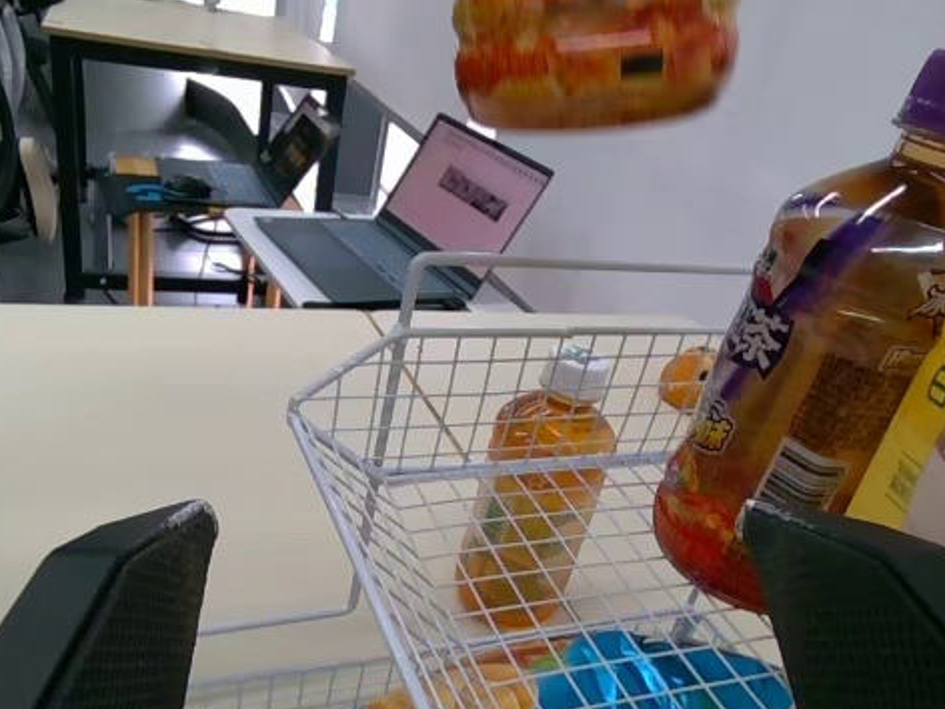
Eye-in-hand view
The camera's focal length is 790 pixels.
What gripper opening do I need for the white cap?
Options: 4.6 inches | 2.9 inches | 1.9 inches | 1.2 inches
1.2 inches
How far away does the white cap sit from the point where this was shot?
Options: 14.3 inches | 25.5 inches
14.3 inches
Estimate the real-world distance between the white cap seen at (573, 373) and the laptop seen at (467, 189).
Options: 70.3 inches | 39.0 inches | 126.8 inches
39.0 inches
